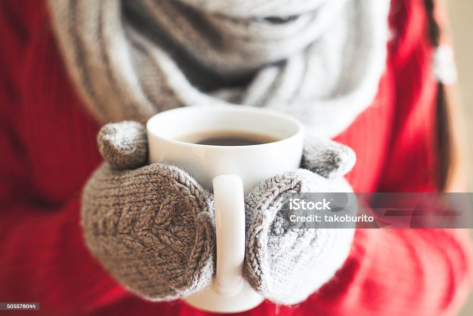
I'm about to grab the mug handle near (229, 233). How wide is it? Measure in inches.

0.5

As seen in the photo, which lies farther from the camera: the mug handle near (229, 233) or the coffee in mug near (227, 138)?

coffee in mug

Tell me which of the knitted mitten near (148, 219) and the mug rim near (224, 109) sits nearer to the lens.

knitted mitten

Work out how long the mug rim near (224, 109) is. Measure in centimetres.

9.9

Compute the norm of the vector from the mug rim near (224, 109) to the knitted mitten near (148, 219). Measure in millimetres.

92

